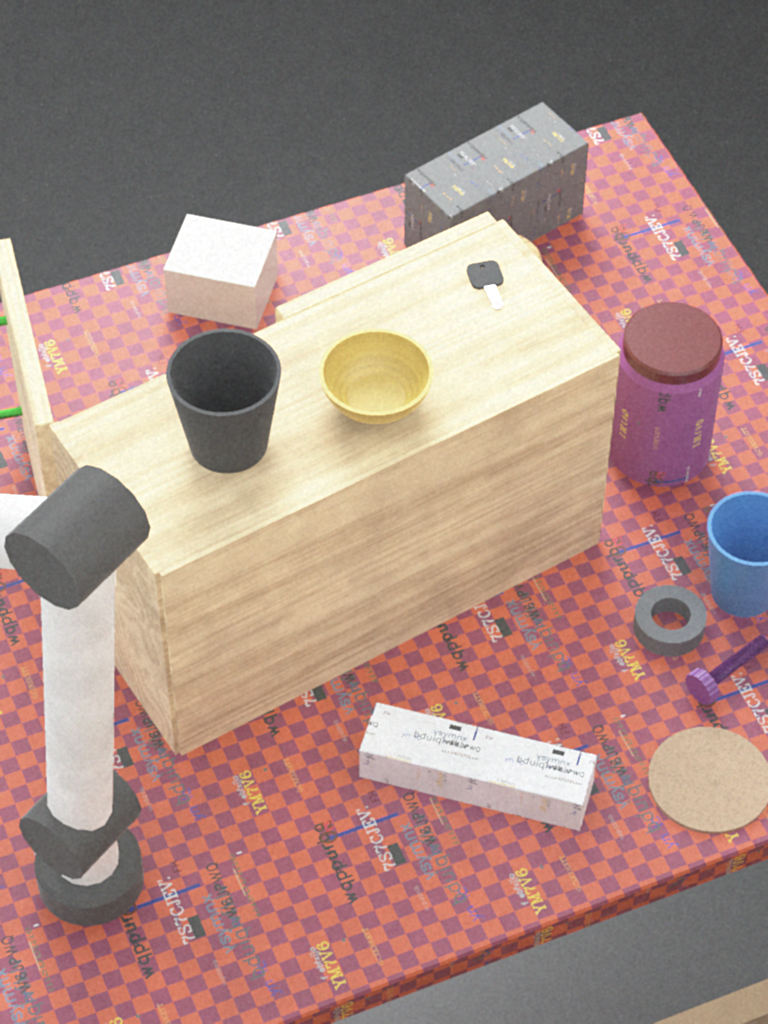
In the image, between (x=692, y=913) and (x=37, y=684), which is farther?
(x=692, y=913)

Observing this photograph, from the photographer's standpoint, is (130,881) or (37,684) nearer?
(130,881)

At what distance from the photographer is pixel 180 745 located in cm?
202.3

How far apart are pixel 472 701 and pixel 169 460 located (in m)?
0.331

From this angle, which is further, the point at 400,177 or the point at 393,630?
the point at 400,177

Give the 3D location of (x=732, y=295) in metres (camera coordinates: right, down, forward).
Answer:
(0.311, -0.194, 2.335)

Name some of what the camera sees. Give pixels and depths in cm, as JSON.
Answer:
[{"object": "jar", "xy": [666, 393], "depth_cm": 209.9}, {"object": "cup", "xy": [223, 387], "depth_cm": 192.1}]

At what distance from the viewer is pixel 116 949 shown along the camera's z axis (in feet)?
6.332

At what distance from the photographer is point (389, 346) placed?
77.00 inches

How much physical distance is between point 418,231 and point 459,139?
4.802ft

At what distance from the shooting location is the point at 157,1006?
190.1 centimetres

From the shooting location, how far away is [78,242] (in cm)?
364.0

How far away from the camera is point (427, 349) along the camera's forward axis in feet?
6.503

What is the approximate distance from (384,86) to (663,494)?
176.6 centimetres

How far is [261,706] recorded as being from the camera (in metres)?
2.049

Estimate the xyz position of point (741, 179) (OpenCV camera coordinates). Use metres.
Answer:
(0.509, -0.473, 3.718)

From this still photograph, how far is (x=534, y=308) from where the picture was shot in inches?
79.06

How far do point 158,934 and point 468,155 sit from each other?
30.46 inches
